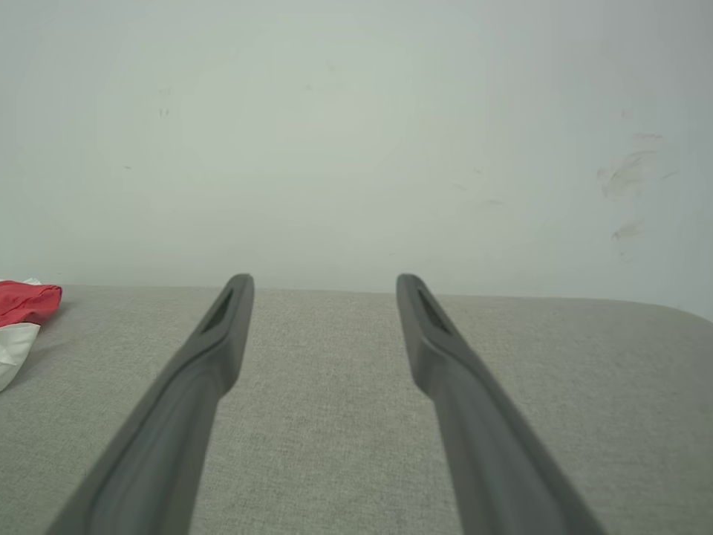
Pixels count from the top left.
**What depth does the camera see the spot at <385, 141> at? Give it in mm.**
582 mm.

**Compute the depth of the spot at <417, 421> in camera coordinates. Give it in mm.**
281 mm.

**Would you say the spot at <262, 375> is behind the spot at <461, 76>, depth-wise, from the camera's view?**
No.

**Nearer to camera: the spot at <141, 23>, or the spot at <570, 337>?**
The spot at <570, 337>.

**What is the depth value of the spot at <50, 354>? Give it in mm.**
360 mm.

